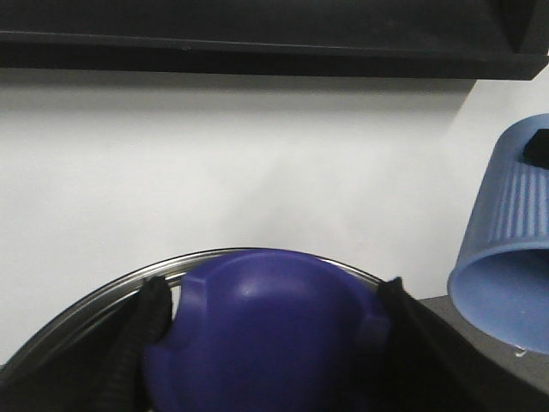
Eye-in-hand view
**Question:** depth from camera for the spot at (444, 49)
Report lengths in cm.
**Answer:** 35.2

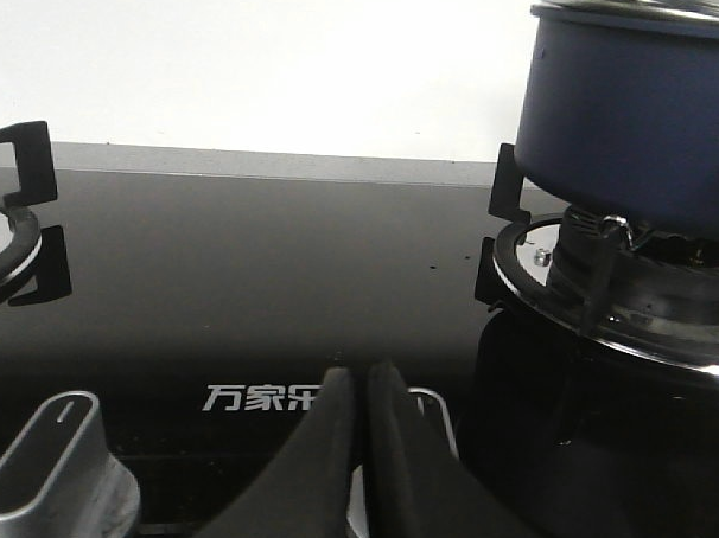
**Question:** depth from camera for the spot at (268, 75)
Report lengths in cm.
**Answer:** 52.5

